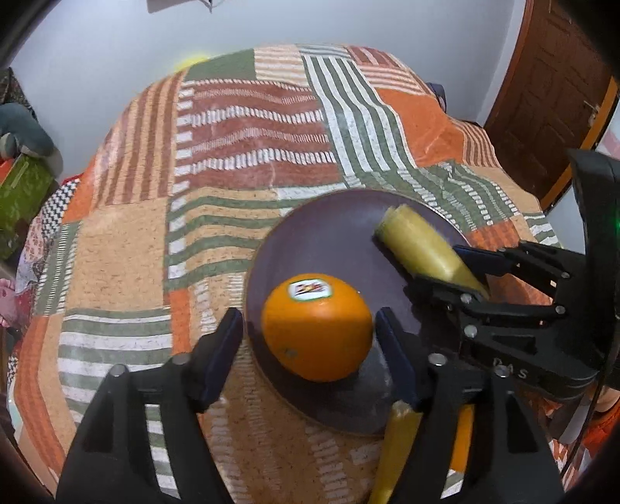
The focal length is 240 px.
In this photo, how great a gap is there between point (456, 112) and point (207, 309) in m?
2.11

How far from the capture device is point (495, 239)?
0.656 ft

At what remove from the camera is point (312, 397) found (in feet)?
0.42

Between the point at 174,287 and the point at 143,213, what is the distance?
9.7 centimetres

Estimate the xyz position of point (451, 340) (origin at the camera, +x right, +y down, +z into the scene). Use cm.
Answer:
(10.6, 6.7, 14.7)

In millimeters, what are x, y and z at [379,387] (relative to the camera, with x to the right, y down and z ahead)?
(46, 91, 134)

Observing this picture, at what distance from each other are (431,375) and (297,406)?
92 millimetres

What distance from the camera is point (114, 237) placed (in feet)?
0.60

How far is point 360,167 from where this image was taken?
272 millimetres

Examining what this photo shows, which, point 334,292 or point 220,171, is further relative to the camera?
point 220,171

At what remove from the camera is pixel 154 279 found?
7.03 inches

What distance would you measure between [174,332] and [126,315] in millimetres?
52

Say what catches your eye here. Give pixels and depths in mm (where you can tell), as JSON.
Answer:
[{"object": "dark purple plate", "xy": [329, 236], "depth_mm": 187}, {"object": "stickered orange", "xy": [317, 327], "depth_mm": 97}, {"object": "brown door", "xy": [550, 97]}, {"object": "patchwork cloth", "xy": [233, 155], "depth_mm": 241}]

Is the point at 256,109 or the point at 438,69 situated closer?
the point at 256,109

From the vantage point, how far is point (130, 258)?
0.18 m

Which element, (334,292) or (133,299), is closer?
(334,292)

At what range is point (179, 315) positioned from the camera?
0.17m

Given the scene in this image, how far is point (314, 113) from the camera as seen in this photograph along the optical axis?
28.2cm
